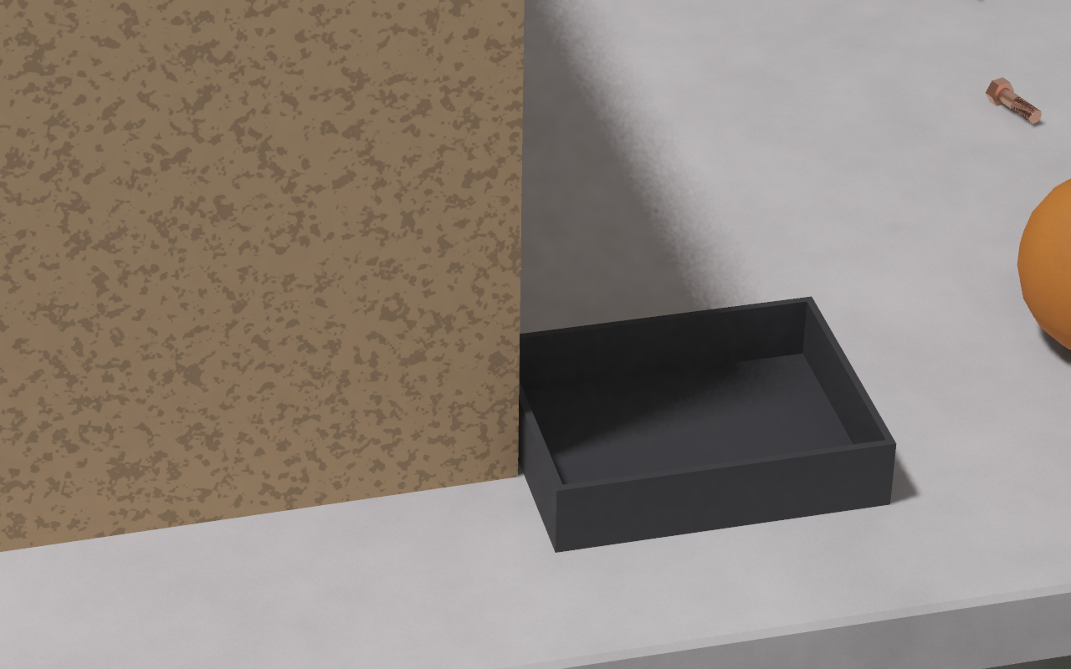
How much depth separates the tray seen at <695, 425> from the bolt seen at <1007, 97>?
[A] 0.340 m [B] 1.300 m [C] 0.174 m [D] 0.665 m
C
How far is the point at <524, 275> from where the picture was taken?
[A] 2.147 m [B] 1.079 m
B
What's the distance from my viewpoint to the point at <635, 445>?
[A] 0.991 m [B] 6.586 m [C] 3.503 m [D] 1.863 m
A
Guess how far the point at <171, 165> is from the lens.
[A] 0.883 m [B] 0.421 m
A
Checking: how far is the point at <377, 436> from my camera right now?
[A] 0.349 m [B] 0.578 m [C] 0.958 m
C
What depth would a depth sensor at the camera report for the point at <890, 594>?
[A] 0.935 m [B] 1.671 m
A
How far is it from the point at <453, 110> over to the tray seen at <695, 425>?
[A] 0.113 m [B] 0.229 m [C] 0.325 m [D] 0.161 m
D
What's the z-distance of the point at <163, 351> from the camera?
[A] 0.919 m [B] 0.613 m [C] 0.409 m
A
